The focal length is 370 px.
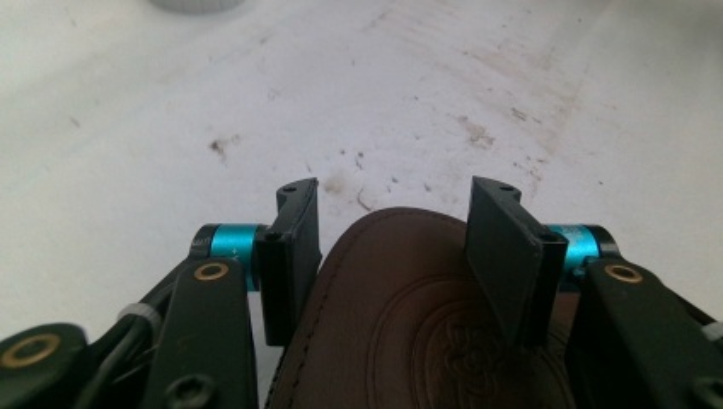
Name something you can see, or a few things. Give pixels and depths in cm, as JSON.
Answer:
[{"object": "brown leather pouch", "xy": [401, 326], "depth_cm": 8.3}]

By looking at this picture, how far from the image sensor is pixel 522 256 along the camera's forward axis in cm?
7.2

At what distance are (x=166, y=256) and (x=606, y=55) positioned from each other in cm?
27.2

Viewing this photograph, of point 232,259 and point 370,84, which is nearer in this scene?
point 232,259

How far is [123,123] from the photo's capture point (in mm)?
154

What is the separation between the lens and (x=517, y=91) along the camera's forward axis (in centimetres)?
20.0

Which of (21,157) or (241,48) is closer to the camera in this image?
(21,157)

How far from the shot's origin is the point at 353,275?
9.2 centimetres

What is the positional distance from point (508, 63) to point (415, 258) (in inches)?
6.47

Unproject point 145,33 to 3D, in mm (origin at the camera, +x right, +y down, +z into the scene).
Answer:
(-111, -88, 188)

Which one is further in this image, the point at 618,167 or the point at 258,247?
the point at 618,167

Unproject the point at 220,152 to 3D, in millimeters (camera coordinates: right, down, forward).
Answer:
(-58, -22, 152)

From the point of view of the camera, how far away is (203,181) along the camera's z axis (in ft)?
0.470

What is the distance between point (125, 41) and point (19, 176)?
8.6cm

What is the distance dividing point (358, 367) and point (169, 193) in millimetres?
103

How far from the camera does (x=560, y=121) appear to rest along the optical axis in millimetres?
191

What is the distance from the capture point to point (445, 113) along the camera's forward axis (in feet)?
0.601

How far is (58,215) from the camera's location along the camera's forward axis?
0.421 feet
